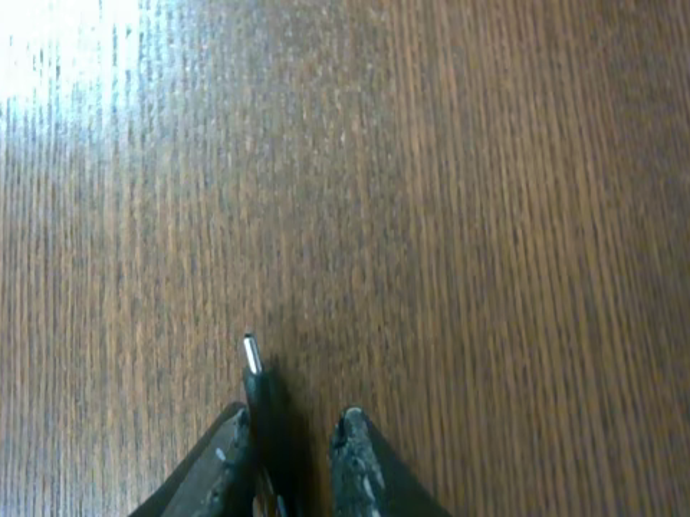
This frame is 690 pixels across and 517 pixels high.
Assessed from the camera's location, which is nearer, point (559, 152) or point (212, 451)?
point (212, 451)

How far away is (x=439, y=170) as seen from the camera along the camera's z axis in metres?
0.115

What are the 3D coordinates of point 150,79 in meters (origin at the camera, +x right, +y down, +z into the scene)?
(-0.049, -0.045, 0.112)

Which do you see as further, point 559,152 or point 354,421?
point 559,152

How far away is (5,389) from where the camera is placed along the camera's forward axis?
9.6 centimetres

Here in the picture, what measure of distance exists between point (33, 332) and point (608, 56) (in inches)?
6.10

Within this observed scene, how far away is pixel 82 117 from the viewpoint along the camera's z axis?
10.9cm

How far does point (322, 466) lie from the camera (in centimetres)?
10.0

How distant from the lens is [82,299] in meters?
0.102

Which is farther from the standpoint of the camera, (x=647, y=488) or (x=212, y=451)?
(x=647, y=488)

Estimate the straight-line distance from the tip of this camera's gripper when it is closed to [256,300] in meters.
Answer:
0.029

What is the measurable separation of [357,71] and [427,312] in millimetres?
62

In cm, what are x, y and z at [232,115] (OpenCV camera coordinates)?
(-2.8, -3.5, 11.2)

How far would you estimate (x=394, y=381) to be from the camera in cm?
10.5

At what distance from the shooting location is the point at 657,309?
0.373 feet

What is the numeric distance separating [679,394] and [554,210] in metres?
0.049

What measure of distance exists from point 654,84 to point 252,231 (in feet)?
0.352

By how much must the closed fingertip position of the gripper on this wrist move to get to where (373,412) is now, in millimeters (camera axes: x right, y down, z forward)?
(16, -1, 9)

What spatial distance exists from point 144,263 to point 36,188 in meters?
0.033

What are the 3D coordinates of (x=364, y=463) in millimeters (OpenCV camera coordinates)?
(3, 30, 69)

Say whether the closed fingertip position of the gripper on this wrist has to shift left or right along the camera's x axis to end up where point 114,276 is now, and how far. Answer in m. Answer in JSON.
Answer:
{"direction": "left", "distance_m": 0.043}

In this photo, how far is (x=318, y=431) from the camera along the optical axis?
0.331 ft

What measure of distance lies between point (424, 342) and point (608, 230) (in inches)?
2.04

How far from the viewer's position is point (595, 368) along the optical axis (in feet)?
0.360

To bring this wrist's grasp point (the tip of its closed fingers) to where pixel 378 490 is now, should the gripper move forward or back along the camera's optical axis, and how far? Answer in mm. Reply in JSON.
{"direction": "back", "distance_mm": 33}
